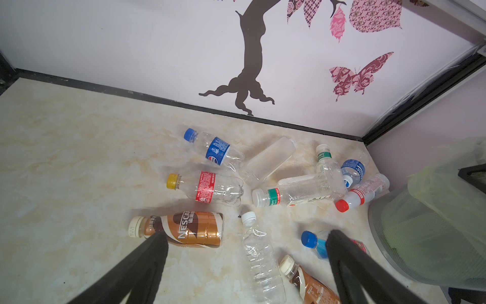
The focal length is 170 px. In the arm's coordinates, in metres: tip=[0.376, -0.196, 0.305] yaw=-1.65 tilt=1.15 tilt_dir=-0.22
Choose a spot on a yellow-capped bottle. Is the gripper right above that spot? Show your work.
Yellow-capped bottle: at (207, 187)
Going straight down, the gripper lands at: (195, 274)
Gap right in the picture ≈ -0.005 m (as if seen from straight overhead; perspective puts the point's pixel right of the landing spot)
Gap up in the picture ≈ 0.133 m
Picture right, in the arm's axes = (cos(yaw), sin(yaw)) = (cos(-1.65), sin(-1.65)) = (-0.079, -0.997)
Picture up, in the arm's axes = (-sin(yaw), cos(yaw)) = (0.997, -0.079)
Move = gap right * picture right + gap up * picture up = -0.005 * (-0.079, -0.997) + 0.133 * (0.997, -0.079) = (0.133, -0.006) m
Goal = tip + move = (0.376, -0.196) + (0.133, -0.006) = (0.509, -0.202) m
Distance to move = sqrt(0.133^2 + (-0.006)^2) = 0.133 m
Lined up (within 0.02 m)? 0.133 >= 0.02, so no
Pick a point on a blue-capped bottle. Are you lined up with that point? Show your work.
Blue-capped bottle: at (311, 241)
Going straight down, the gripper lands at: (195, 274)
Gap right in the picture ≈ 0.238 m
Gap up in the picture ≈ 0.056 m
Picture right, in the arm's axes = (cos(yaw), sin(yaw)) = (cos(-1.65), sin(-1.65)) = (-0.079, -0.997)
Picture up, in the arm's axes = (-sin(yaw), cos(yaw)) = (0.997, -0.079)
Move = gap right * picture right + gap up * picture up = 0.238 * (-0.079, -0.997) + 0.056 * (0.997, -0.079) = (0.037, -0.242) m
Goal = tip + move = (0.376, -0.196) + (0.037, -0.242) = (0.413, -0.438) m
Distance to move = sqrt(0.037^2 + (-0.242)^2) = 0.245 m
Lined up (within 0.02 m)? 0.245 >= 0.02, so no
